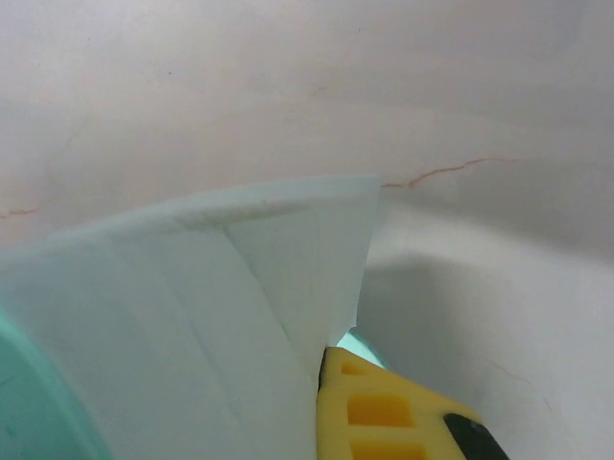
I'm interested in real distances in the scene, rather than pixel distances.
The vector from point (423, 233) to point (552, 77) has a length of 0.06m.
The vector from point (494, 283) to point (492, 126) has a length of 0.05m.
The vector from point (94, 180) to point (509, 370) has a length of 0.20m.
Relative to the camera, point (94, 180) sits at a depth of 0.20m.
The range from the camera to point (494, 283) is 0.13m.
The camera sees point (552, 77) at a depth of 0.11m.
